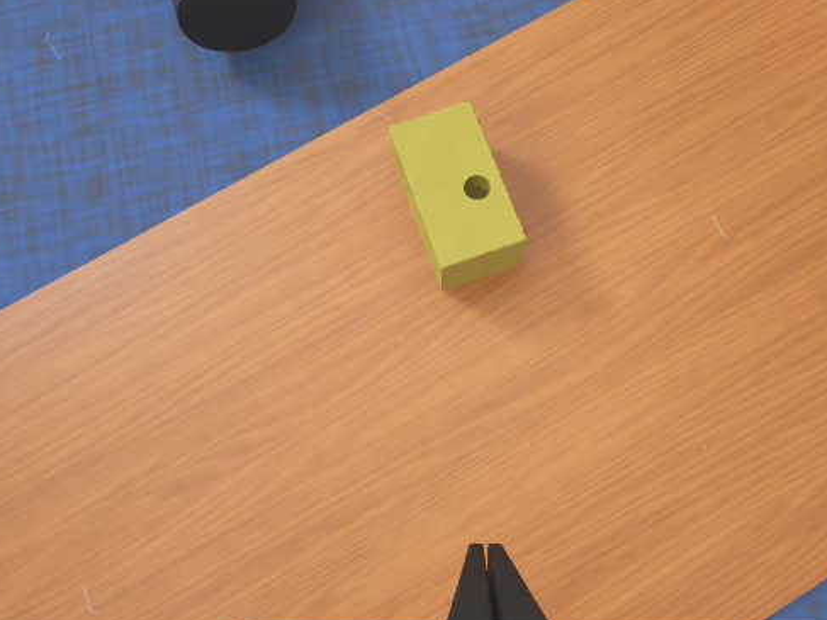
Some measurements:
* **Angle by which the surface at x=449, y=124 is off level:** 0 deg
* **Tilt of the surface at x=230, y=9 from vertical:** 0 deg
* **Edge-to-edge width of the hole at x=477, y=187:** 1.0 cm
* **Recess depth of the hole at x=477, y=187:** 1.0 cm
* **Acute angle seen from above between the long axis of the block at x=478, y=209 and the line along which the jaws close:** 71 deg
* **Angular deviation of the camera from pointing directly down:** 15 deg
